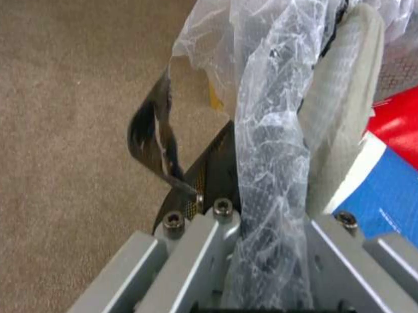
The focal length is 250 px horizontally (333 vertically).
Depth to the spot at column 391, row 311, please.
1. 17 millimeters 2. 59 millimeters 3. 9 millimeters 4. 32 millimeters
2. 59 millimeters
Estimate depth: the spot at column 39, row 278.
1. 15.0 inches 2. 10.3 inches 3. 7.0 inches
1. 15.0 inches
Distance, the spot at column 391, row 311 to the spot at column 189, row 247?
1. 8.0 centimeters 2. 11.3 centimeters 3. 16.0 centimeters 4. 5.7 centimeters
4. 5.7 centimeters
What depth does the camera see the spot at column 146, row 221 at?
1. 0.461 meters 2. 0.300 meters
1. 0.461 meters
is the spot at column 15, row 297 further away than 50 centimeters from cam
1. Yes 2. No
2. No
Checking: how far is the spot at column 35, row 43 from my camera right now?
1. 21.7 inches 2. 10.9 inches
1. 21.7 inches
